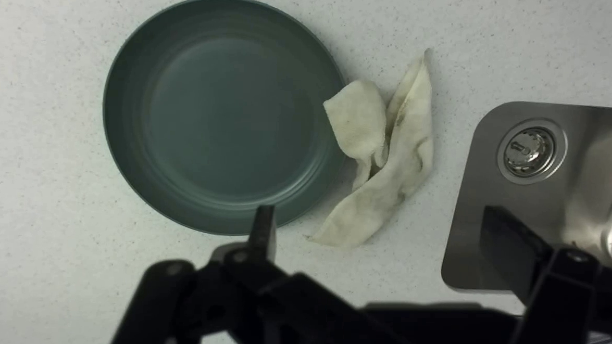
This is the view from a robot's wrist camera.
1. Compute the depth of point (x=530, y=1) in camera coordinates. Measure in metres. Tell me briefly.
Point (x=530, y=1) lies at roughly 0.397 metres from the camera.
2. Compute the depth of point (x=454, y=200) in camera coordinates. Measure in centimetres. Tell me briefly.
Point (x=454, y=200) has a depth from the camera of 47.7 centimetres.
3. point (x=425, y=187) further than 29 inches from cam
no
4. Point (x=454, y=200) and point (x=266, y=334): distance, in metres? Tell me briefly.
The direct distance between point (x=454, y=200) and point (x=266, y=334) works out to 0.425 metres.
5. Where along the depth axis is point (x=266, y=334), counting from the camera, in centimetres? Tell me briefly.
In this image, the depth of point (x=266, y=334) is roughly 9.9 centimetres.
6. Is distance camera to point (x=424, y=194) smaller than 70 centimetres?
yes
